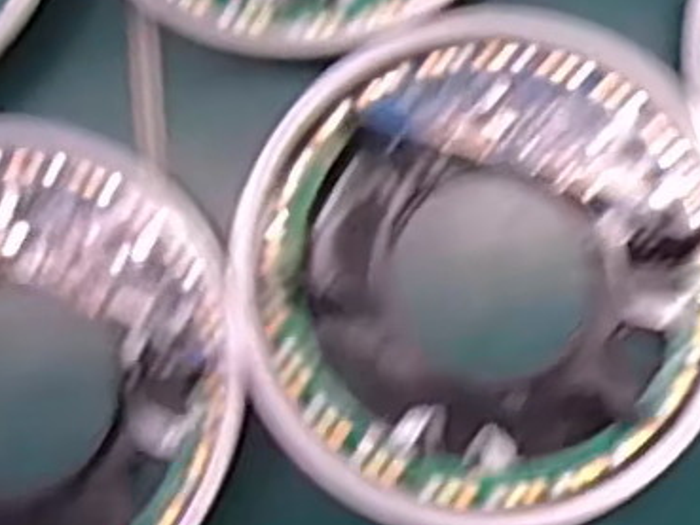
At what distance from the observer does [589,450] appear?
12.54 inches

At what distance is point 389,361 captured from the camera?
33.1 centimetres

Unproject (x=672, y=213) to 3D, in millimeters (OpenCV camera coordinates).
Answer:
(88, -13, 324)

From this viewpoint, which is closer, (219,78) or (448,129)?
(448,129)

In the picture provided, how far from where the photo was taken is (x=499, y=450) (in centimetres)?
32.3

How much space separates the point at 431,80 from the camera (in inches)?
13.17

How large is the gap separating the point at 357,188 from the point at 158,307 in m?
0.062

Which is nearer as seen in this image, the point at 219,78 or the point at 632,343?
the point at 632,343

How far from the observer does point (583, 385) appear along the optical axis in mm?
331

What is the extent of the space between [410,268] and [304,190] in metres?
0.036

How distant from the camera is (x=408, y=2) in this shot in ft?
1.104

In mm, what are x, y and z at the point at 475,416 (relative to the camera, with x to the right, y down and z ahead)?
(34, 41, 329)

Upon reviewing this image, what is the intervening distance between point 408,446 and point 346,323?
0.120ft

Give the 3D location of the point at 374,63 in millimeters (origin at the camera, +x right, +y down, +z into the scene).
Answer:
(7, -55, 334)

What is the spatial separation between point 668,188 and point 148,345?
5.79 inches

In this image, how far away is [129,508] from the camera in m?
0.338

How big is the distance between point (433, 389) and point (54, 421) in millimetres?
103

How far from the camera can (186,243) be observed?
13.02 inches

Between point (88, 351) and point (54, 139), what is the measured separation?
5.9 centimetres

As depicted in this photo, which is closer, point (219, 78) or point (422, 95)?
point (422, 95)

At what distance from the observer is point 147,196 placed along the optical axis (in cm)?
33.5
